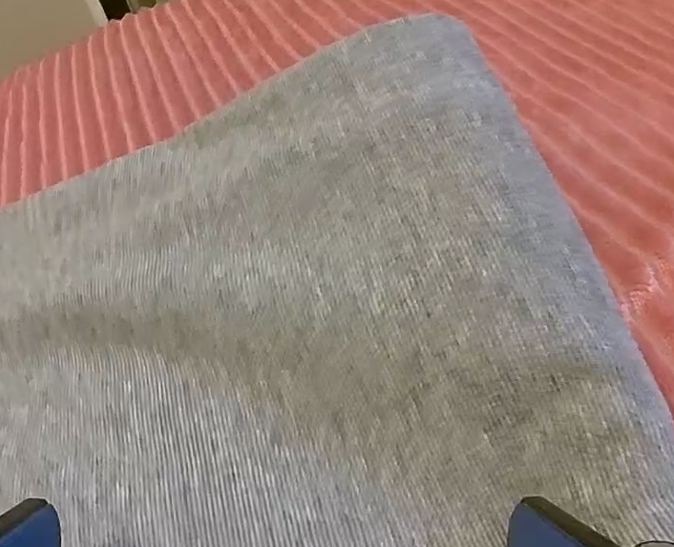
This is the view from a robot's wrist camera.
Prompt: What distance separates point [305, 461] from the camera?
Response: roughly 141 millimeters

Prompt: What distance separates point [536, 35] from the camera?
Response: roughly 296 millimeters

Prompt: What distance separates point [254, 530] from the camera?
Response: roughly 133 millimeters

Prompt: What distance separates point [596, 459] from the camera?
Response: roughly 123 millimeters

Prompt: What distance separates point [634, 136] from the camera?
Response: roughly 223 millimeters

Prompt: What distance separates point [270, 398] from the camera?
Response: roughly 153 millimeters

